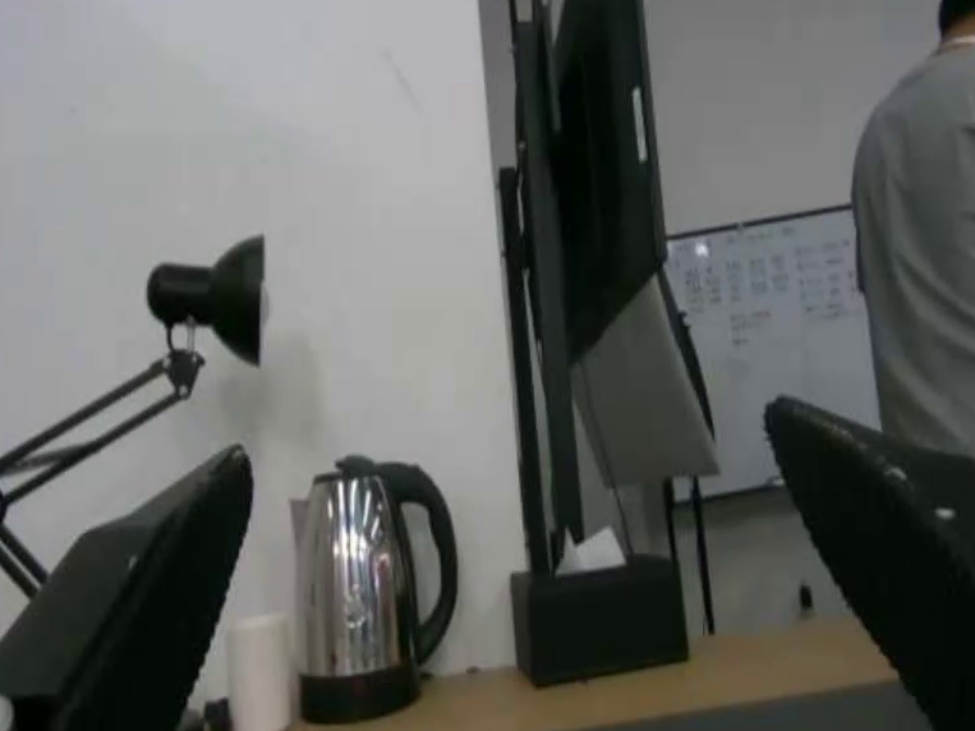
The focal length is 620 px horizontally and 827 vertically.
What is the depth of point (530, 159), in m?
1.07
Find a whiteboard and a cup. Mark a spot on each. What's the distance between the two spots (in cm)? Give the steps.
Whiteboard: at (767, 292), depth ≈ 271.6 cm
Cup: at (260, 646), depth ≈ 71.2 cm
Offset across the image ≈ 169.7 cm
Depth offset = 271.6 - 71.2 = 200.4 cm
Distance = √(offset across the image² + depth offset²) = √(169.7² + 200.4²) = 262.6 cm
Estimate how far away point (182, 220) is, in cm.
94.2
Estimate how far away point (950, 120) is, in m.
1.10
